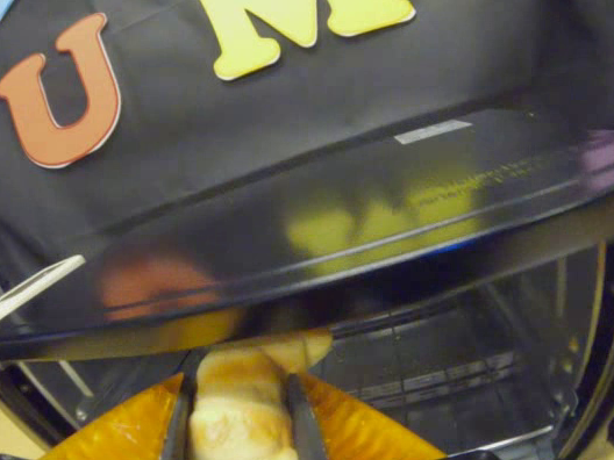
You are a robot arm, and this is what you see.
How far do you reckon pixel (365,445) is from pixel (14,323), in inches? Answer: 7
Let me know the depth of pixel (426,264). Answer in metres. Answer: 0.09
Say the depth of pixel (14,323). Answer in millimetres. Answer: 136
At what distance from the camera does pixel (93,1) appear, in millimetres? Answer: 520
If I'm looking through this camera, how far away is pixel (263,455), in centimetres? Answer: 9
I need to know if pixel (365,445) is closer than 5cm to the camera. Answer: no
